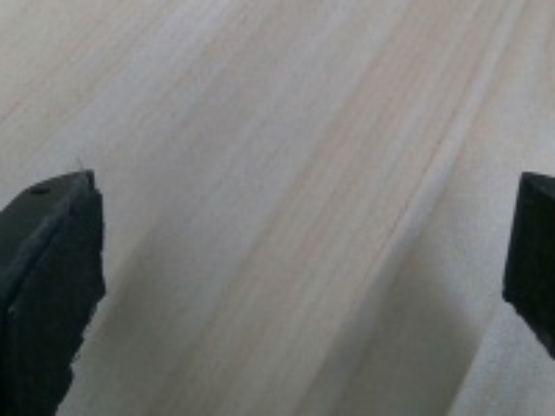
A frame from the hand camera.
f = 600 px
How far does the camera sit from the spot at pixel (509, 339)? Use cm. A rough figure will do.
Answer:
12
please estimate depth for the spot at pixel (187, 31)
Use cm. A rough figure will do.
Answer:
13
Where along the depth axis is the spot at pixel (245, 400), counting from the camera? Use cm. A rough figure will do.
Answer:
12
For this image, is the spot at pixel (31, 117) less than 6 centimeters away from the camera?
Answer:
No.
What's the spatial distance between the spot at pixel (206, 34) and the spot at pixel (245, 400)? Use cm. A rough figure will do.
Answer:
8
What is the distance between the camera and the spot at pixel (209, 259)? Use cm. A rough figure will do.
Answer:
12
